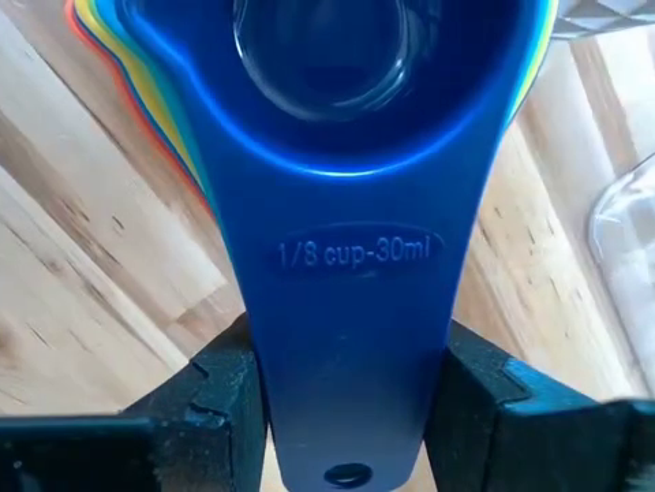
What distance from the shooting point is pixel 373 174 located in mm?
67

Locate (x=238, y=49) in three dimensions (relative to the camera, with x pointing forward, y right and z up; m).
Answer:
(0.070, -0.014, 0.031)

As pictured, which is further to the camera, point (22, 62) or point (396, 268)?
point (22, 62)

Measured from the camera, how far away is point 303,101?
0.242 feet

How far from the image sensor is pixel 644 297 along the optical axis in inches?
12.65

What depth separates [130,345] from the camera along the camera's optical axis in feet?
0.731

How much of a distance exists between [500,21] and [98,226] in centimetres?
19.2

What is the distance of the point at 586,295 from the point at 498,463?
0.284 m

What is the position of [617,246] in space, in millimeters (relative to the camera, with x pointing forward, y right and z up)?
(300, 188, -1)

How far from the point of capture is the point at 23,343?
0.207 metres

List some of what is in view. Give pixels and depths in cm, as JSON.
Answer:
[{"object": "blue top handle", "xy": [348, 328], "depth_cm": 7.8}]

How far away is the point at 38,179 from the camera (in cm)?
18.9

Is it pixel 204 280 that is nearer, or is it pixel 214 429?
pixel 214 429

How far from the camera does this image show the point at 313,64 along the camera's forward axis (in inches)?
2.85

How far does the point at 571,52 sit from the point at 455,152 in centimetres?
23.2

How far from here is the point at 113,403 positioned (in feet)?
0.753

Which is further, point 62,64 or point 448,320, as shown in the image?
point 62,64

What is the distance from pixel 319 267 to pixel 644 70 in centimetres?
28.7
